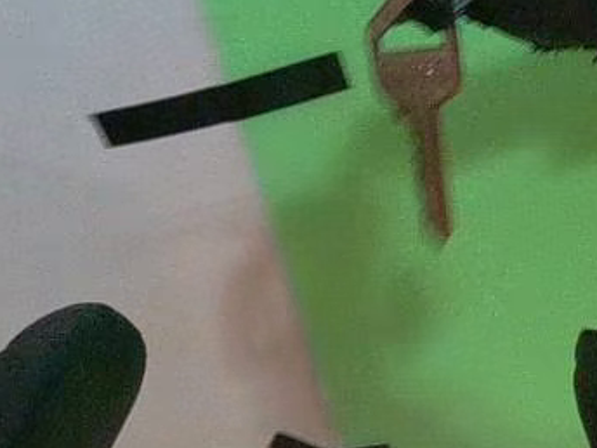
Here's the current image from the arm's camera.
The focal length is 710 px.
Q1. From this vantage point, how far off is point (249, 336)?
A) 5 cm
B) 19 cm
C) 10 cm
D) 38 cm
A1. D)

Q2. Please compute the straight-line distance between point (25, 14) and point (91, 157).
A) 4 cm
B) 7 cm
A2. B)

Q3. Estimate depth: point (342, 355).
A) 20 cm
B) 38 cm
A3. B)

